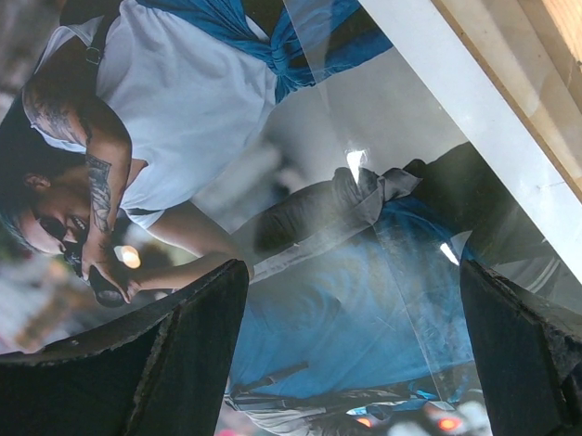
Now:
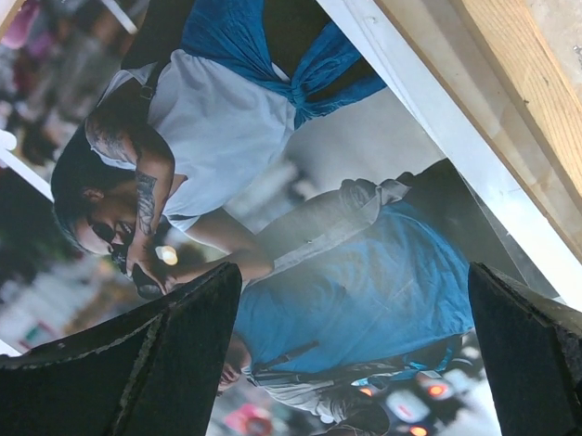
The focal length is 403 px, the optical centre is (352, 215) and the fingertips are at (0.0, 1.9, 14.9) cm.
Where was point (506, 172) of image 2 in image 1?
[546, 161]
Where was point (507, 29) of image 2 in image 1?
out of view
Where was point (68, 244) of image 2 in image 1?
[13, 241]
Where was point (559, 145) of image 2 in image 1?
out of view
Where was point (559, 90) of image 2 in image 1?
out of view
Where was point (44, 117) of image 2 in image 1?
out of view
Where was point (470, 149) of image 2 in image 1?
[499, 131]
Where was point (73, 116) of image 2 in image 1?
[7, 85]
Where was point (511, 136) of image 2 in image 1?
[553, 115]
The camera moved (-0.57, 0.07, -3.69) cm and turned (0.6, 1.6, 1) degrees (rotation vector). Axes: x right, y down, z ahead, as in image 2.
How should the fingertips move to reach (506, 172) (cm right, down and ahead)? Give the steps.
Same point in image 1: (546, 161)
Lens distortion: small
Without the rotation = (546, 161) rotated by (-0.6, -1.6, -1) degrees = (531, 163)
Disparity in x = 531 - 506 = 25 px
Pixels from centre = 531 - 352 = 179 px
Depth = (focal length · move right - pixels from centre · move ahead) / disparity = (403 · (-0.57) - 179 · (-3.69)) / 25 = (-229.71 - (-660.51)) / 25 = 430.8 / 25 = 17.2 cm
Right of the camera = (x - centre x) · depth / focal length = (506 - 352) · 17.2 / 403 = 6.6 cm
Down from the camera = (y - centre y) · depth / focal length = (172 - 215) · 17.2 / 403 = -1.8 cm
From the fingertips = (right, down, depth) - fingertips = (6.6, -1.8, 17.2) - (0.0, 1.9, 14.9) = (6.6, -3.7, 2.3) cm
Is that point where the fingertips would close? no
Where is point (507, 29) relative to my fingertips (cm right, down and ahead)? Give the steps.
Same point in image 1: out of view, so can't triangulate
Estimated depth ≈ 13.8 cm
Right of the camera ≈ 5.4 cm
Down from the camera ≈ -6.5 cm
From the fingertips = (right, down, depth) - fingertips = (5.4, -6.5, 13.8) - (0.0, 1.9, 14.9) = (5.4, -8.4, -1.1) cm
Is that point where the fingertips would close? no
